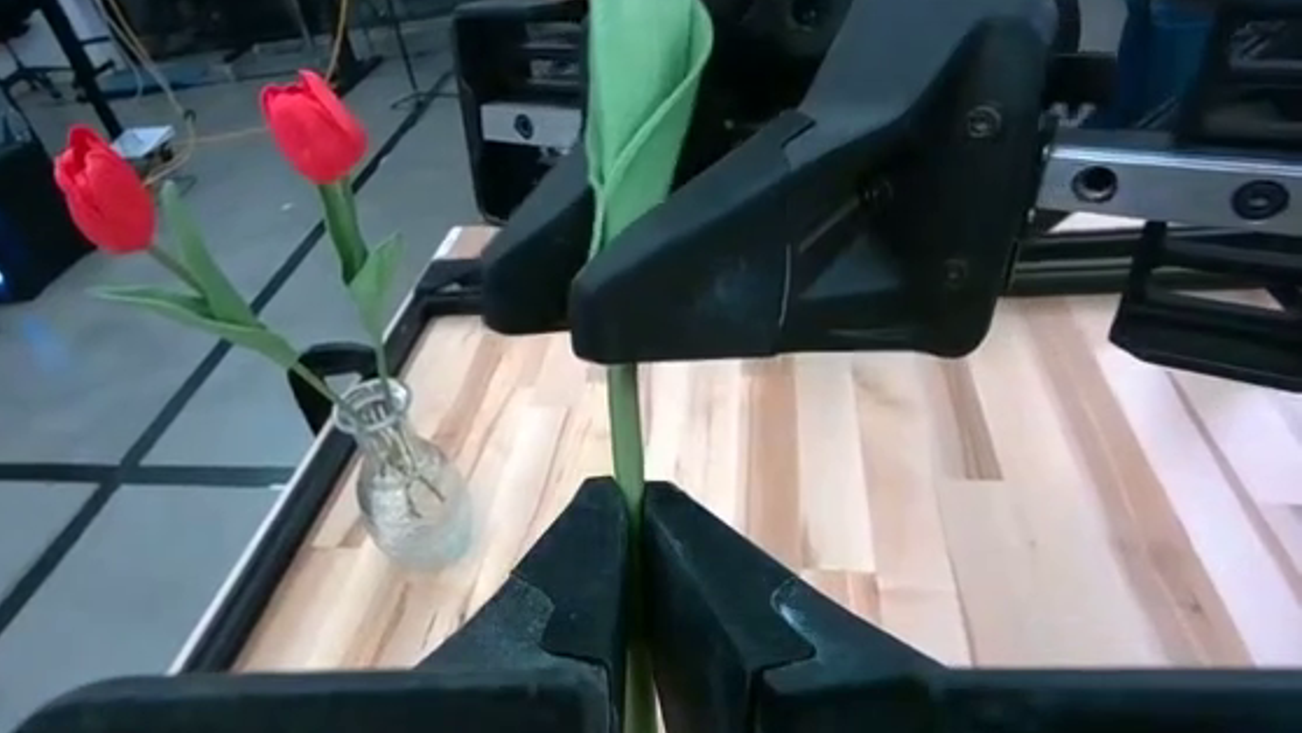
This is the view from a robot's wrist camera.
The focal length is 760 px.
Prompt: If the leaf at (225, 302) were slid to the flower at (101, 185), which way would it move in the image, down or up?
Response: up

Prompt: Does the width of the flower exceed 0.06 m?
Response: no

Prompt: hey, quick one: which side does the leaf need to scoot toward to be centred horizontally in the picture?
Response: right

